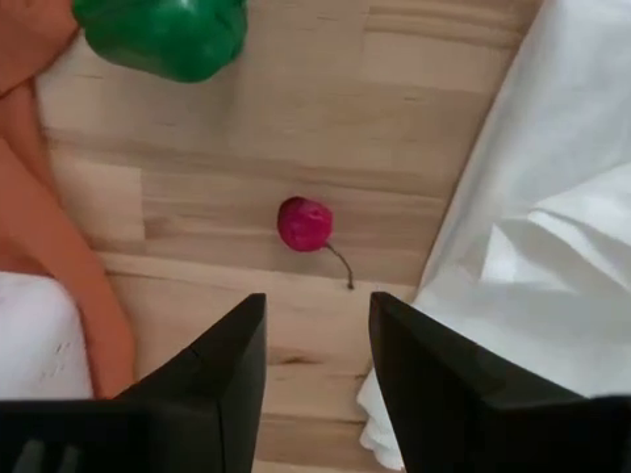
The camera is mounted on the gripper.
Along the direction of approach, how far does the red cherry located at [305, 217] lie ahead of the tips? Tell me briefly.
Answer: Approximately 0.071 m.
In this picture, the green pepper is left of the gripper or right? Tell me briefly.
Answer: From what I can see, left.
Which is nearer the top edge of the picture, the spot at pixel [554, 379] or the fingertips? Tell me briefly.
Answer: The fingertips are closer to the top edge than the spot at pixel [554, 379].
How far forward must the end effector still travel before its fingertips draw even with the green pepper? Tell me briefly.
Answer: Around 0.043 m forward.
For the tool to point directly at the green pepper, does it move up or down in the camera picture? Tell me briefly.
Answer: That's a move up.
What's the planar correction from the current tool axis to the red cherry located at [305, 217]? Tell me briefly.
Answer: 0.001 m to the left and 0.002 m up.
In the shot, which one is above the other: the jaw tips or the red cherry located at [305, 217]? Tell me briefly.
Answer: The red cherry located at [305, 217] appears above the jaw tips in the shot.
